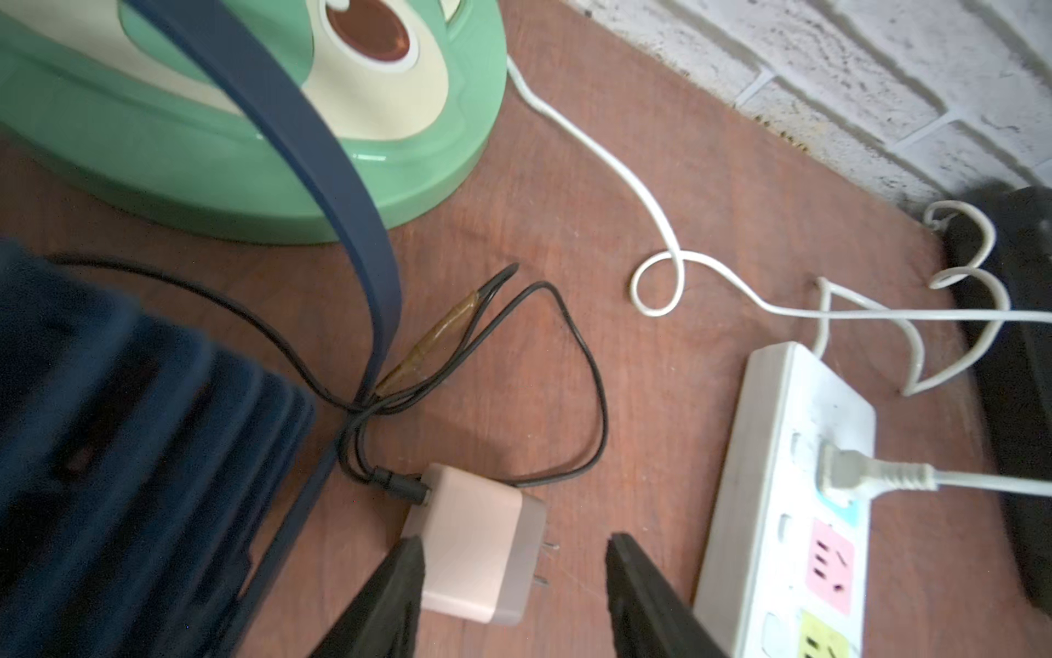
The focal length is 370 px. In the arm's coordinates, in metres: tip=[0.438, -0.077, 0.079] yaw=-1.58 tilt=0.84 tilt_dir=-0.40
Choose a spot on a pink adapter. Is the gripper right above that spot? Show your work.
Pink adapter: at (478, 546)
Spot straight below the gripper: (477, 519)
Error right in the picture: about 0.000 m
Error up in the picture: about -0.009 m
Picture right, in the arm's axes = (cos(yaw), sin(yaw)) = (cos(-1.58), sin(-1.58)) = (-0.009, -1.000)
Picture up, in the arm's axes = (-sin(yaw), cos(yaw)) = (1.000, -0.009)
Move = error right * picture right + error up * picture up = 0.000 * (-0.009, -1.000) + (-0.009) * (1.000, -0.009) = (-0.009, 0.000) m
Goal = tip + move = (0.438, -0.077) + (-0.009, 0.000) = (0.429, -0.077) m
Length of the move = sqrt((-0.009)^2 + 0.000^2) = 0.009 m
Lined up (within 0.02 m)? 0.009 < 0.02, so yes
